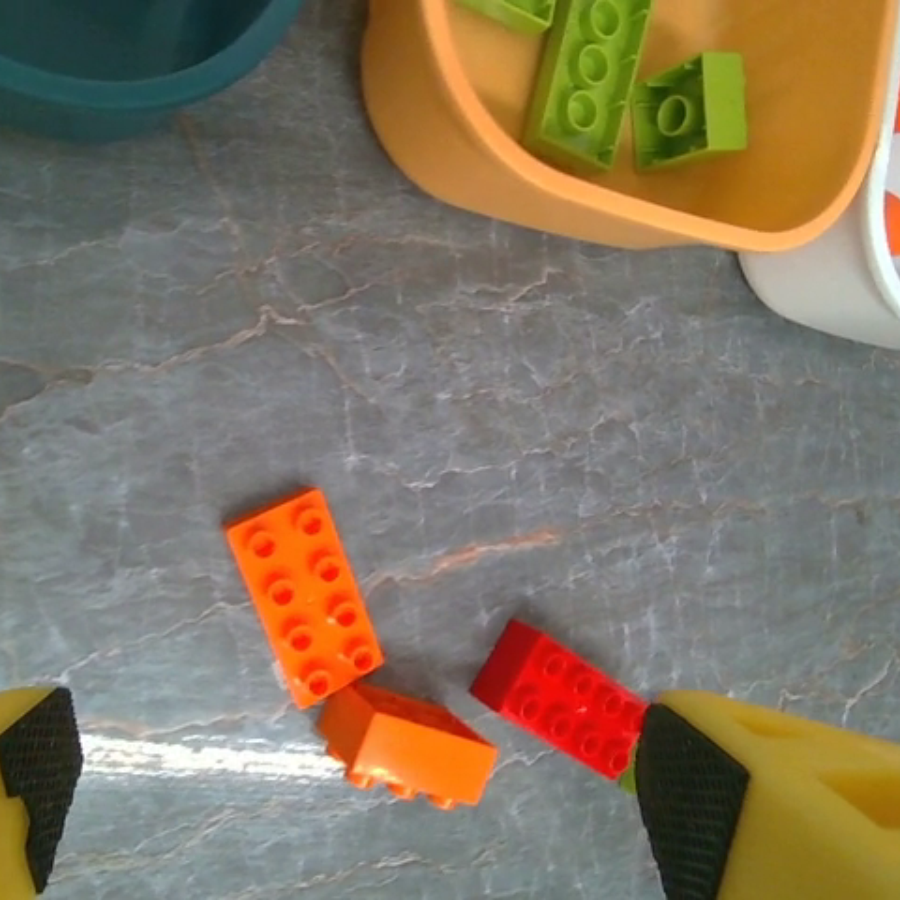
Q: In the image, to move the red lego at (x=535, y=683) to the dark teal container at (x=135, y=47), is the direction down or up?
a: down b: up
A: b
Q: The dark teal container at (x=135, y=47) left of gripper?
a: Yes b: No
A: a
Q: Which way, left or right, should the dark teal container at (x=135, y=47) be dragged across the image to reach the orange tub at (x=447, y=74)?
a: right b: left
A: a
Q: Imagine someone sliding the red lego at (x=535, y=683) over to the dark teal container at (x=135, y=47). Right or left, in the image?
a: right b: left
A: b
